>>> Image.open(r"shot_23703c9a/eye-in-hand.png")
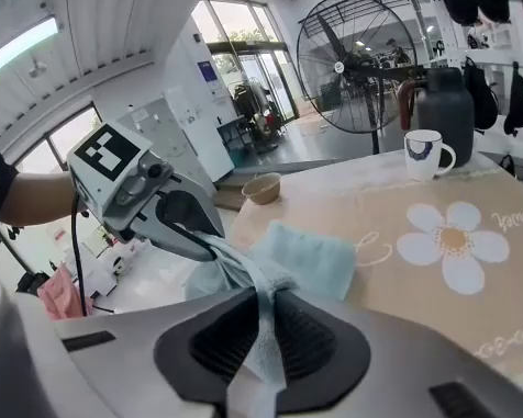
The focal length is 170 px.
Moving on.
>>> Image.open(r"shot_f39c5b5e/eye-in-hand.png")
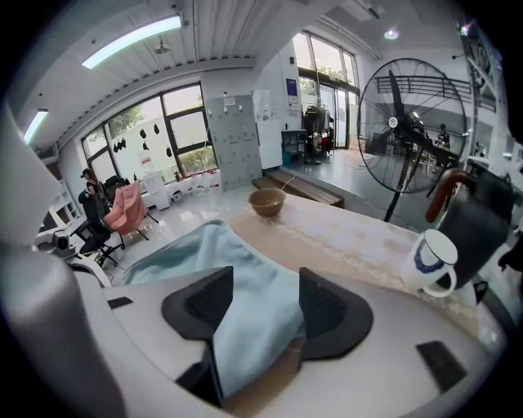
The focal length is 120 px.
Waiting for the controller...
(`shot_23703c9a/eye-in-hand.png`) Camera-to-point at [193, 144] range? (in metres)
2.48 metres.
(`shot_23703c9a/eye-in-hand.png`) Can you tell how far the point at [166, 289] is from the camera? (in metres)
1.60 metres.
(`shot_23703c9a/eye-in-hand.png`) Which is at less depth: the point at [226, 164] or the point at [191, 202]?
The point at [191, 202].
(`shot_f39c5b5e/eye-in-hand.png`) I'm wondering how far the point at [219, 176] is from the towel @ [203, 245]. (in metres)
2.49 metres.
